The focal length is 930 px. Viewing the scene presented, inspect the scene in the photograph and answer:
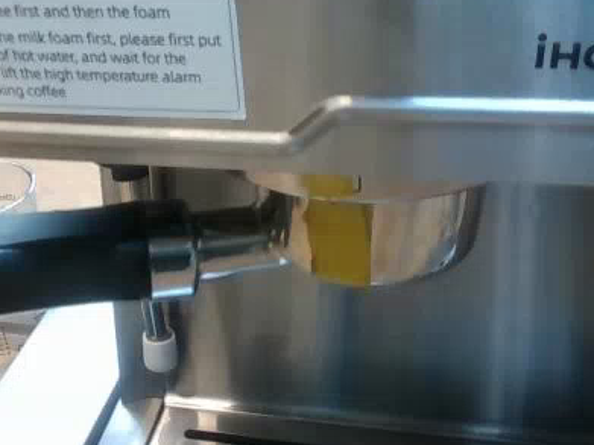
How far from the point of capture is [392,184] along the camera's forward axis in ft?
0.66

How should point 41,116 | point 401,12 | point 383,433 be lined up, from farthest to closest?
point 383,433
point 41,116
point 401,12

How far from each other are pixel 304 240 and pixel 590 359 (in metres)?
0.13

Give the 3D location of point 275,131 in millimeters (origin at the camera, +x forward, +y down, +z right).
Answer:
(178, -17, -4)

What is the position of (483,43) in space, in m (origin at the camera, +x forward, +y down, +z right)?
(0.162, -0.030, 0.031)

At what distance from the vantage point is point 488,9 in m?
0.16

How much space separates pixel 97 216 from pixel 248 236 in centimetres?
4.1

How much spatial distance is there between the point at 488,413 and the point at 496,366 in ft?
0.07

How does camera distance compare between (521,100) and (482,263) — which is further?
(482,263)

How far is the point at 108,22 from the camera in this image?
0.557 feet

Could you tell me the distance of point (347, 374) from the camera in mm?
350

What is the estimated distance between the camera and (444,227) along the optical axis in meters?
0.24

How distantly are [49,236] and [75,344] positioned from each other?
0.592ft

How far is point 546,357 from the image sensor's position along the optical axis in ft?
1.07

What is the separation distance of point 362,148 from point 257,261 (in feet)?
0.28

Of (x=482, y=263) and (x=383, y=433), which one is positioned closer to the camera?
(x=482, y=263)

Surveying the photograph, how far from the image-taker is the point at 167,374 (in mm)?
365

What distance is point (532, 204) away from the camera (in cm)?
29.6

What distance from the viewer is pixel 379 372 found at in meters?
0.35

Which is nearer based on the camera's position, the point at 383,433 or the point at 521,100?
the point at 521,100

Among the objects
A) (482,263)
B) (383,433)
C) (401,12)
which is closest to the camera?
(401,12)

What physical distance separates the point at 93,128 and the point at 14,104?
0.053ft

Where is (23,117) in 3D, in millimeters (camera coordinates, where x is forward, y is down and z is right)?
(185, -21, -54)
